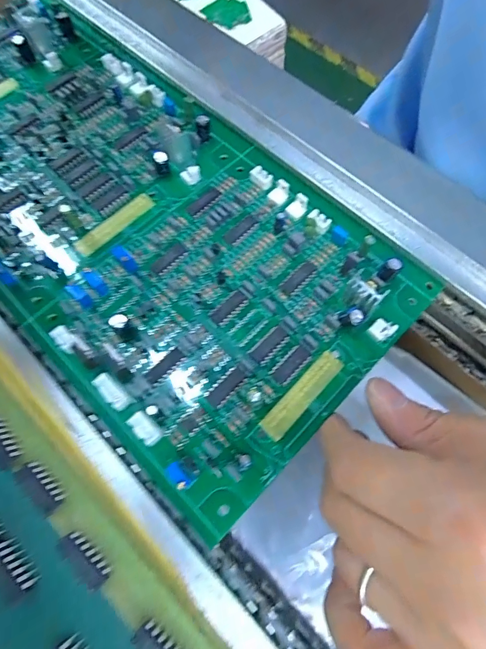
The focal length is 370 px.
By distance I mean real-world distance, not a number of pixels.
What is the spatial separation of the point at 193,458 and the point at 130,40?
0.803 ft

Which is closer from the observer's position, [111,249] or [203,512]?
[203,512]

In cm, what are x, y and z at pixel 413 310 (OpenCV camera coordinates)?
(7.7, -0.6, 16.7)

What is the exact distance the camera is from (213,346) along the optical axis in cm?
16.2

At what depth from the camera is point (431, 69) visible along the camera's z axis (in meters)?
0.165

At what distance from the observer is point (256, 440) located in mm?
148

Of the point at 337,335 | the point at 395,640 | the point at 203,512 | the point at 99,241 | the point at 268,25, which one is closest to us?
the point at 395,640

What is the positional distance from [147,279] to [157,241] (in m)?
0.022

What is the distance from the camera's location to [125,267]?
0.176 metres

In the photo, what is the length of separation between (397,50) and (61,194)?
1.727 meters

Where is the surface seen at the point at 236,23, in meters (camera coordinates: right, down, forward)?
(-0.011, -0.507, 0.624)

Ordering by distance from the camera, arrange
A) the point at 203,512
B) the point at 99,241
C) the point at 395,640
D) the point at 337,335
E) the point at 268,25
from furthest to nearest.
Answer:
1. the point at 268,25
2. the point at 99,241
3. the point at 337,335
4. the point at 203,512
5. the point at 395,640

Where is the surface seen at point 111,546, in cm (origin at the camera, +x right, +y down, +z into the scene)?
(-4.3, 7.2, 12.0)

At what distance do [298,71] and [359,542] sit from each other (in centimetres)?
165.2

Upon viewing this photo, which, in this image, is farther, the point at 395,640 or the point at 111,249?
the point at 111,249

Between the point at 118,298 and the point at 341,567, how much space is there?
5.44 inches

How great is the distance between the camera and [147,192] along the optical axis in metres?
0.193

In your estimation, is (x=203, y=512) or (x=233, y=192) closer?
(x=203, y=512)

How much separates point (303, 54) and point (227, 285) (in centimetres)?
158.6

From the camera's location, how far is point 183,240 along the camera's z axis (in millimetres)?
181

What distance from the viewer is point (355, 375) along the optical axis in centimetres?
15.7

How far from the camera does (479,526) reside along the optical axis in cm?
8.6

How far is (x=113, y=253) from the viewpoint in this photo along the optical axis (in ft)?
0.588
